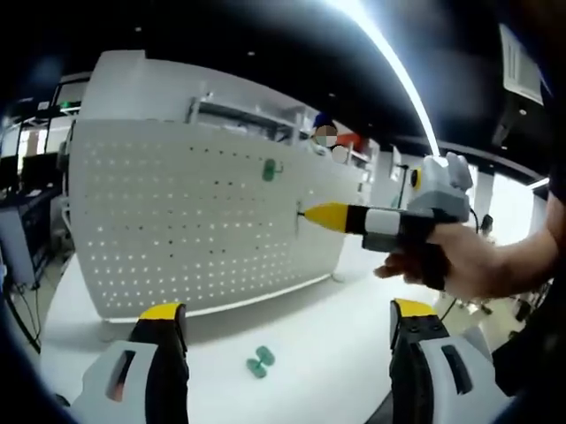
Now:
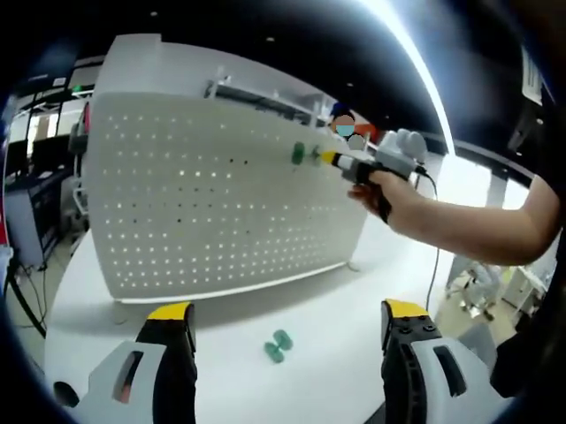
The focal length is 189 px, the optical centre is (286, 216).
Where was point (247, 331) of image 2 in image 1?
[229, 348]
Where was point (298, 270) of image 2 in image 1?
[281, 285]
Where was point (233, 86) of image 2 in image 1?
[216, 102]
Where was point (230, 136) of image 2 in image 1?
[199, 158]
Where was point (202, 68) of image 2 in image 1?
[185, 85]
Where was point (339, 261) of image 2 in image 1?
[322, 273]
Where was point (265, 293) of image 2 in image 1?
[248, 310]
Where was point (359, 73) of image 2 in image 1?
[340, 83]
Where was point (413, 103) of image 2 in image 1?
[395, 109]
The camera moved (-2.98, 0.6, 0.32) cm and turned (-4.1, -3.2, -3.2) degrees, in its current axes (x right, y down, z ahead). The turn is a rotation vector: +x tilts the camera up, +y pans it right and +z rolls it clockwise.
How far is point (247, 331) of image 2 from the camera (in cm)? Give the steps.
In image 1: (229, 348)
Lens distortion: too large to triangulate
Estimated depth ≈ 29.8 cm
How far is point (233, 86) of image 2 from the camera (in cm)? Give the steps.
In image 1: (216, 102)
Lens distortion: too large to triangulate
Estimated depth ≈ 175.5 cm
